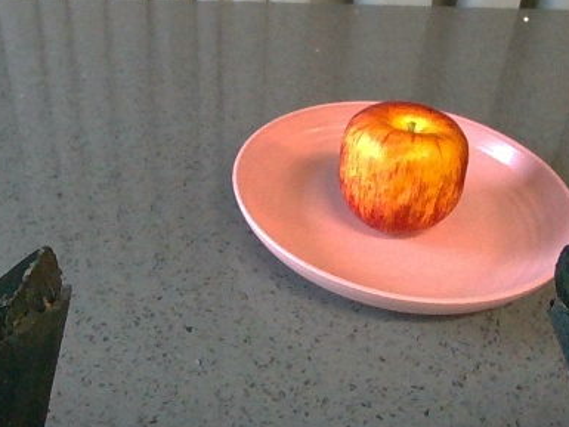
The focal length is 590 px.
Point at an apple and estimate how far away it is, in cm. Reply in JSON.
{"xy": [404, 151], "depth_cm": 30.1}
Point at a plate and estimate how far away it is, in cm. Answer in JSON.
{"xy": [489, 254], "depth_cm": 32.2}
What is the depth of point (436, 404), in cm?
24.6
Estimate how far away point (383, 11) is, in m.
0.718
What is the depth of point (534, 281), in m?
0.277
